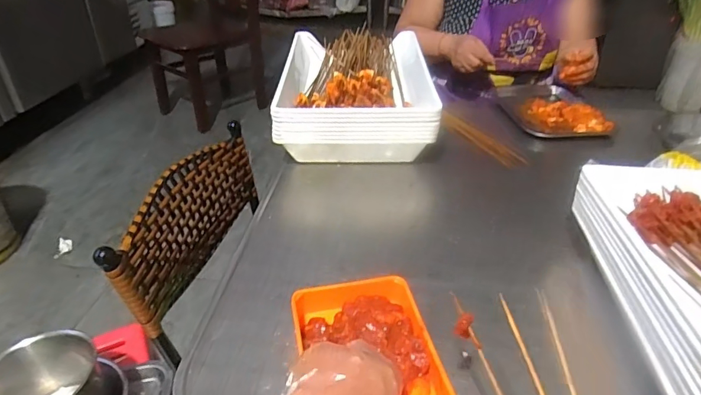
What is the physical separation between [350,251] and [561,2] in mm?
870

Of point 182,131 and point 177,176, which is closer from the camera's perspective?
point 177,176

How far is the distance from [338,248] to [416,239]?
0.105 metres

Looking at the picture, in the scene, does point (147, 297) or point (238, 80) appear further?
point (238, 80)

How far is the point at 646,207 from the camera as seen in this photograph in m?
0.508

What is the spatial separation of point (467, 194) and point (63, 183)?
1.676m

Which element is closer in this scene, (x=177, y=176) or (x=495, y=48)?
(x=177, y=176)

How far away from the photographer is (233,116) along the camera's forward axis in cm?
216.8

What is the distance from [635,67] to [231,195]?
218.1 cm

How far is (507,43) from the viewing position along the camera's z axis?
1.061m

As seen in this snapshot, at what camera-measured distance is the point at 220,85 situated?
7.630ft

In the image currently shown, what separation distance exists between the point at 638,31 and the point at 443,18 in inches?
58.17

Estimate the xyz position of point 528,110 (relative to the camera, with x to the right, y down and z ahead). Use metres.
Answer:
(0.365, -0.178, 0.930)

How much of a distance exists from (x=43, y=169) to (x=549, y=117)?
6.225 ft

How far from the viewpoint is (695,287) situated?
0.429 m

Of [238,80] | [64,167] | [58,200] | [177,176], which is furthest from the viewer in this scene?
[238,80]

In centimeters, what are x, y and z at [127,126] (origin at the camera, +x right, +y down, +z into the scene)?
(-112.9, -36.1, 229.6)

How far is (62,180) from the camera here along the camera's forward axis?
1771 mm

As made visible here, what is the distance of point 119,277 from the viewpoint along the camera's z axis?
53.6 centimetres

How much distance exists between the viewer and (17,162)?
188.3 centimetres

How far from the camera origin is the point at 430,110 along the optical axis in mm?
695

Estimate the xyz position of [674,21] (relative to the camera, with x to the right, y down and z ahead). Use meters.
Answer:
(1.483, -0.806, 2.075)

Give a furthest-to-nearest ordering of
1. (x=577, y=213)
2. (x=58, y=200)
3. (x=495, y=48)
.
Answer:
(x=58, y=200)
(x=495, y=48)
(x=577, y=213)
